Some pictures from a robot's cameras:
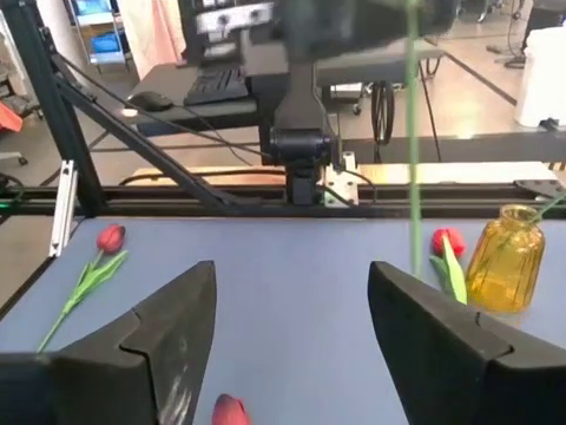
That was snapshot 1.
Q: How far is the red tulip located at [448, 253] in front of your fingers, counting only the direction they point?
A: The approach-axis offset between the TCP and the red tulip located at [448, 253] is 31.8 cm.
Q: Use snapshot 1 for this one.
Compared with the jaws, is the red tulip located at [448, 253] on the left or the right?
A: To center on the red tulip located at [448, 253], the arm must translate right.
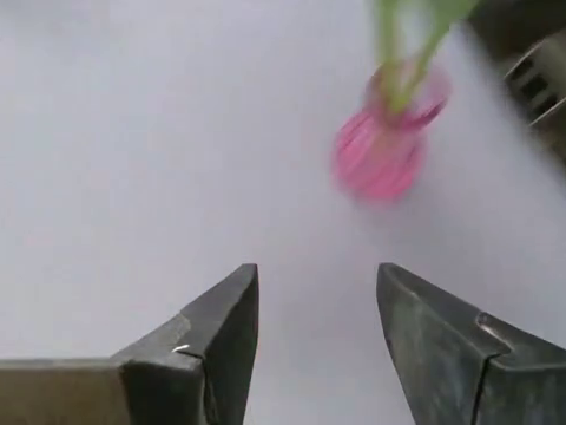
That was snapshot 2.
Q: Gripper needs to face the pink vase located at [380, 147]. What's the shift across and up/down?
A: Lining the jaws up with the pink vase located at [380, 147] requires a translation of 4.1 cm right and 2.0 cm up.
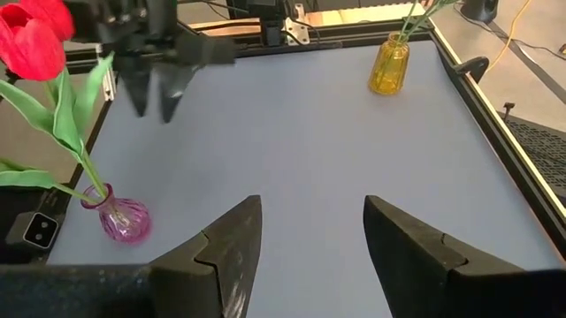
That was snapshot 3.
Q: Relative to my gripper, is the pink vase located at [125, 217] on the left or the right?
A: Horizontally, the pink vase located at [125, 217] is offset from the gripper to the left.
